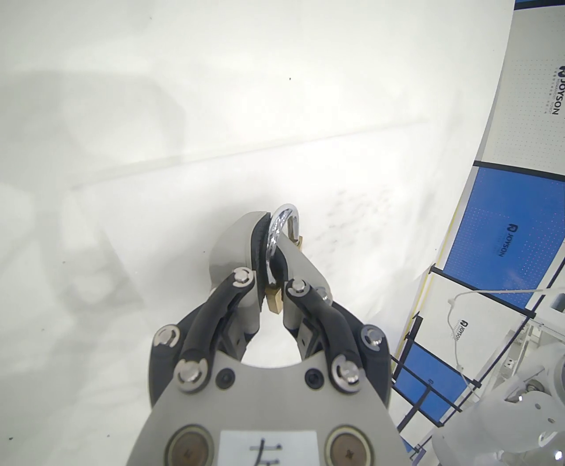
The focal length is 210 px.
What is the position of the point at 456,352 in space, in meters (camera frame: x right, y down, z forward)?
(2.830, 1.855, 3.075)

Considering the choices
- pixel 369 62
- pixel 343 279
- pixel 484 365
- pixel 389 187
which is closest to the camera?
pixel 369 62

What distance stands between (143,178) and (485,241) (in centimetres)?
339.5

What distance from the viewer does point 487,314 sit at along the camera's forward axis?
2552 mm

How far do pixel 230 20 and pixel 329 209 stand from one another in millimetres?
130

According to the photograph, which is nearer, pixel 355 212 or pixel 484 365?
pixel 355 212

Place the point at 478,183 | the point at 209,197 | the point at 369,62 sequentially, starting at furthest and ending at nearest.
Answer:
the point at 478,183
the point at 369,62
the point at 209,197

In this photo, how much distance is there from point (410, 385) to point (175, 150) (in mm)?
4808

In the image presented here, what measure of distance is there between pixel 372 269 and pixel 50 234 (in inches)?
11.51

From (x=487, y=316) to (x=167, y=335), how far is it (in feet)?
12.82

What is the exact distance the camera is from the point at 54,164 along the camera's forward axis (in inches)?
2.87

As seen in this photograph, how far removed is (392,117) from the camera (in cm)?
17.3

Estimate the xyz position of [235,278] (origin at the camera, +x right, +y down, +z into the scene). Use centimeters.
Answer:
(-1.6, 1.9, 8.7)

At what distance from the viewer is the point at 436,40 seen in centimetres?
16.7

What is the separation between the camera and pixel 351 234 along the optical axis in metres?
0.21

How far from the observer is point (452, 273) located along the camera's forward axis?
9.220 ft

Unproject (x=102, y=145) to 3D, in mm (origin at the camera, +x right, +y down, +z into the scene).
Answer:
(-68, -34, 79)

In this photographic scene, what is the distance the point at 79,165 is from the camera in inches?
3.05

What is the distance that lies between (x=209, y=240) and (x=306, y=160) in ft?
0.27

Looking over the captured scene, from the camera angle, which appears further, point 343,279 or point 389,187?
point 343,279

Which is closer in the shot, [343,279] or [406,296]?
[343,279]

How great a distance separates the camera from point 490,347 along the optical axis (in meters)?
2.60

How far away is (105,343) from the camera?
11.0cm
